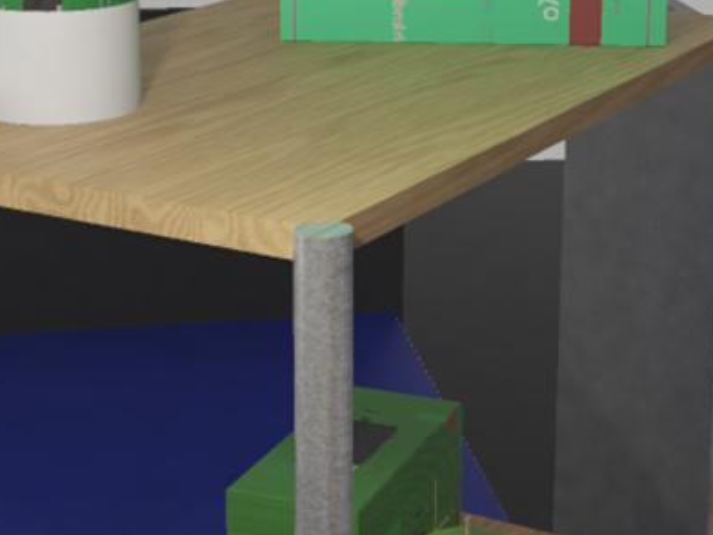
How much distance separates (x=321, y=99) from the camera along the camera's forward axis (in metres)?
0.72

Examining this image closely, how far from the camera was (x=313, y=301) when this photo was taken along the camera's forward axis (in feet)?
1.84

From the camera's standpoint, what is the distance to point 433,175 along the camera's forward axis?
0.62 metres

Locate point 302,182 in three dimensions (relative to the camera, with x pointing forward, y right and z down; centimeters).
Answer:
(61.1, -1.7, -2.7)

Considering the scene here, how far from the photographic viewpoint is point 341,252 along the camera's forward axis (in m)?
0.56

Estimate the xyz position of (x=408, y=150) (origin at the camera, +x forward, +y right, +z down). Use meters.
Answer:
(0.650, 0.017, -0.040)

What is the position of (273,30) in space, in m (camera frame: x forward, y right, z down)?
(0.844, -0.036, -0.104)

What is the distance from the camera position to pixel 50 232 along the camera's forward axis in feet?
6.96

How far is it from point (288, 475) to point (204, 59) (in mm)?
218

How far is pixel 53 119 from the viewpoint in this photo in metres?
0.68

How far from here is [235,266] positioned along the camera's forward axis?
2168 millimetres

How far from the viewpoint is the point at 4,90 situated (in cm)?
68.1

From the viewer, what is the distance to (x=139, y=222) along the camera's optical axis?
599 mm
